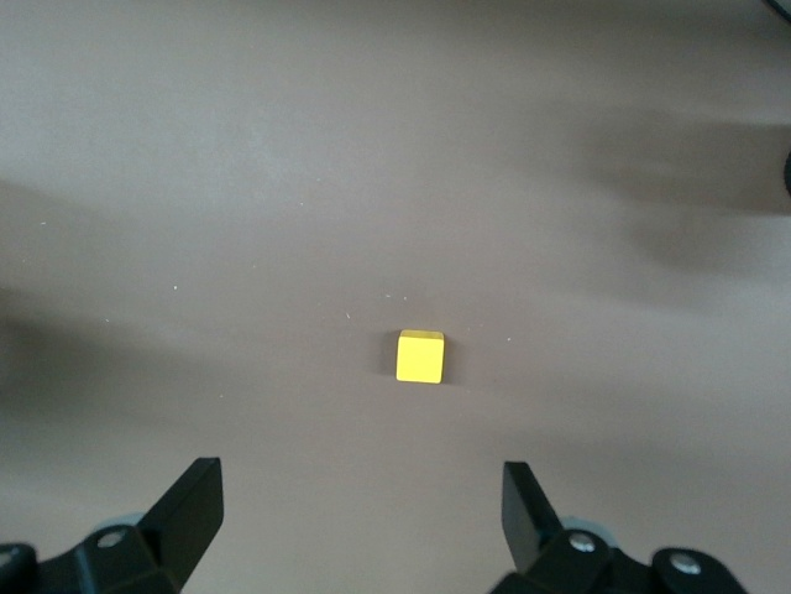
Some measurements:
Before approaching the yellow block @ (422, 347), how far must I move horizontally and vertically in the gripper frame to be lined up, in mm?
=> right: 39 millimetres; down: 33 millimetres
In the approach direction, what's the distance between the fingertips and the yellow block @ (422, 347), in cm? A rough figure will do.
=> about 35 centimetres
